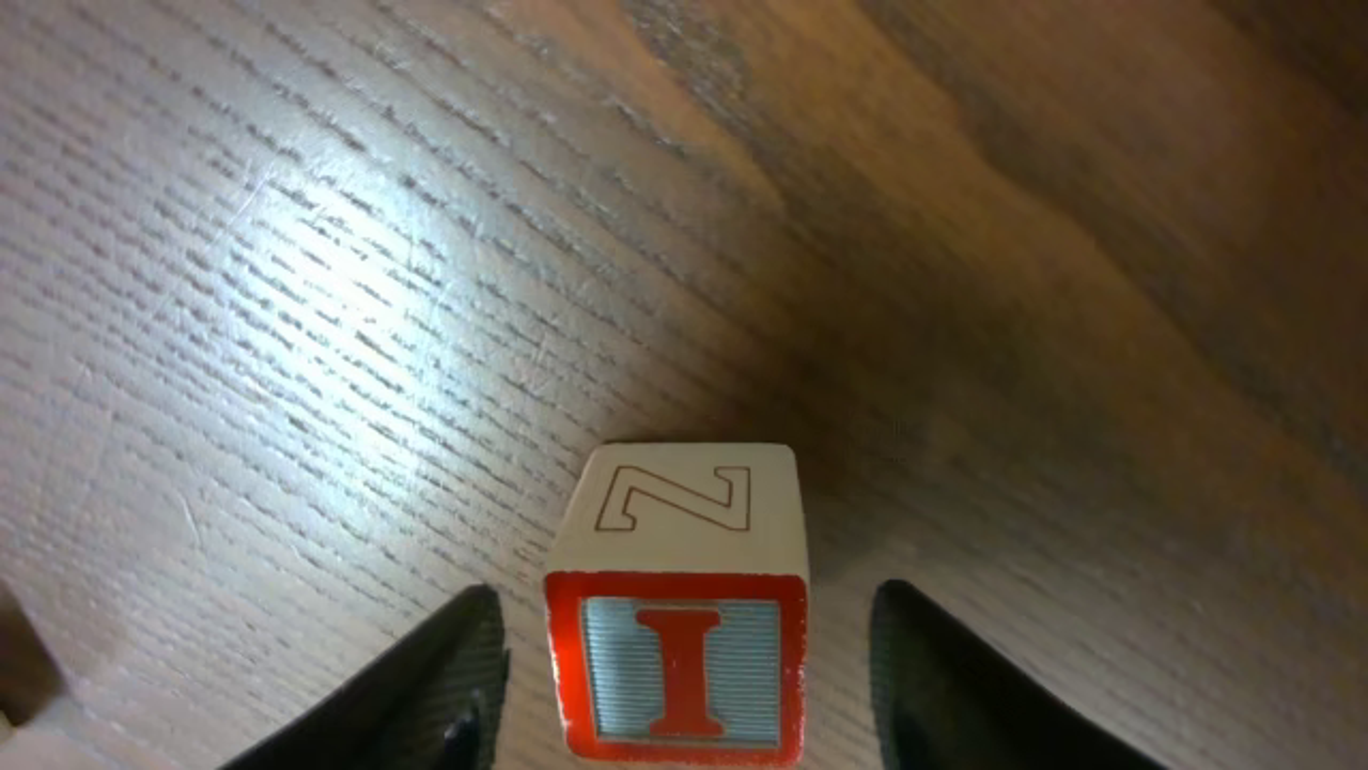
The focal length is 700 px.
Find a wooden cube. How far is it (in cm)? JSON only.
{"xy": [676, 576], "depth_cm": 7.6}
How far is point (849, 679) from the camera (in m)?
0.117
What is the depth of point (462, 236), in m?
0.094
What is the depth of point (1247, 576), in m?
0.103
